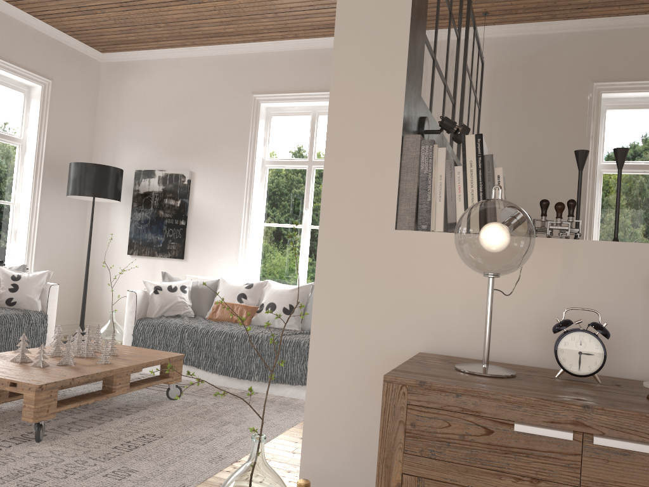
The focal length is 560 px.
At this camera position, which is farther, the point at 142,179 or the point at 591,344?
the point at 142,179

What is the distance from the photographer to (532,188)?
182 inches

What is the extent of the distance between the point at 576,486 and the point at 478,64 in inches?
147

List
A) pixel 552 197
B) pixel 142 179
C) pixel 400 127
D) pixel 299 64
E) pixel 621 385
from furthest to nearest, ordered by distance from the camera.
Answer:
1. pixel 142 179
2. pixel 299 64
3. pixel 552 197
4. pixel 400 127
5. pixel 621 385

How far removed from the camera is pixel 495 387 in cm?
111

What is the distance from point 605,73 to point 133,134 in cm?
459

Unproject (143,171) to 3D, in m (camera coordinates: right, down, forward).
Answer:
(-1.91, -0.76, 5.93)

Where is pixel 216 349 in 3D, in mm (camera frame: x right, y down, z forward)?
(-808, 789, 4203)

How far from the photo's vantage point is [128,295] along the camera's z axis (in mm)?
4548

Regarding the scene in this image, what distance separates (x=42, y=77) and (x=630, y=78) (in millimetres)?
5312

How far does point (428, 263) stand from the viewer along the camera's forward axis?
1.55m

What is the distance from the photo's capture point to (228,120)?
5660 millimetres

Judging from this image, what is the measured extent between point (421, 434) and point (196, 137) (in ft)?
16.8

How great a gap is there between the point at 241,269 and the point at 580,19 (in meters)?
3.67

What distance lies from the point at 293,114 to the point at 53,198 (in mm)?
2604

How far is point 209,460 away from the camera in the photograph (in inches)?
105

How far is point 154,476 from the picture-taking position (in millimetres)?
2413

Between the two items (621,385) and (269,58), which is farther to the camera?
(269,58)

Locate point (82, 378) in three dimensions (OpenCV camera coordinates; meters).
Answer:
(-1.24, 0.69, 2.88)

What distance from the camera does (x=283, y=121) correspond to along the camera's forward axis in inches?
224

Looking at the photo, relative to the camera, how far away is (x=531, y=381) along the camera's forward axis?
121 centimetres

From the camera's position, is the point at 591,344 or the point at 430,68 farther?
the point at 430,68

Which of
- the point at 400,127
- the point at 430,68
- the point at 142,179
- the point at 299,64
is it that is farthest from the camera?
the point at 142,179
